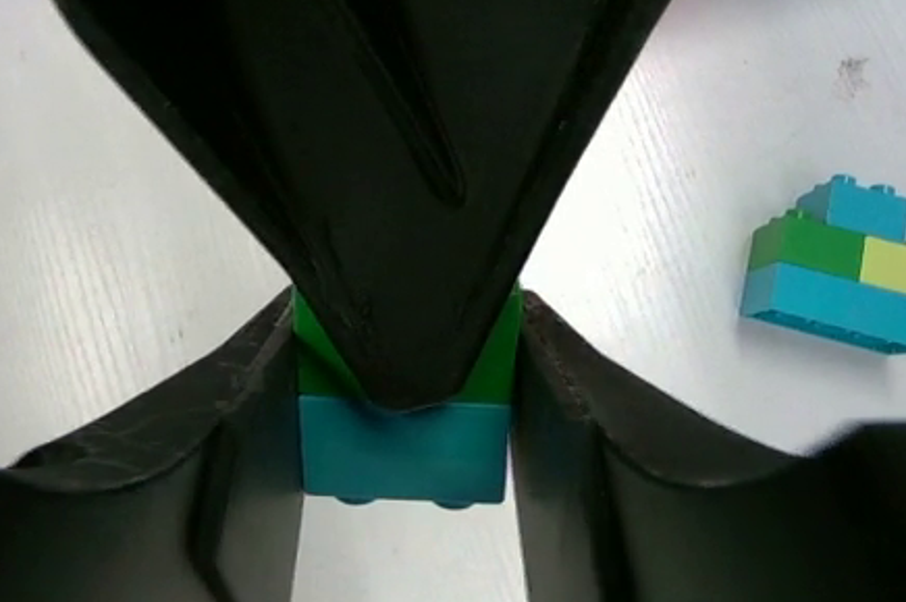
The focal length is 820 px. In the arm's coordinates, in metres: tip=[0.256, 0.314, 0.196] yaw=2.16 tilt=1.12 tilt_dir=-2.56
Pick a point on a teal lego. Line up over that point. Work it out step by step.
Teal lego: pixel (400, 459)
Going straight down, the gripper lands at: (408, 304)
Offset right in the picture ≈ -0.001 m
Offset up in the picture ≈ -0.027 m
Picture right, in the arm's axes = (cos(yaw), sin(yaw)) = (cos(2.16), sin(2.16)) = (-0.556, 0.831)
Picture up, in the arm's axes = (-sin(yaw), cos(yaw)) = (-0.831, -0.556)
Move = offset right × picture right + offset up × picture up = -0.001 × (-0.556, 0.831) + (-0.027) × (-0.831, -0.556) = (0.023, 0.014) m
New position = tip + move = (0.256, 0.314) + (0.023, 0.014) = (0.279, 0.328) m
Distance to move = √(0.023² + 0.014²) = 0.027 m
Lined up before moving (within 0.02 m)? 0.027 ≥ 0.02, so no
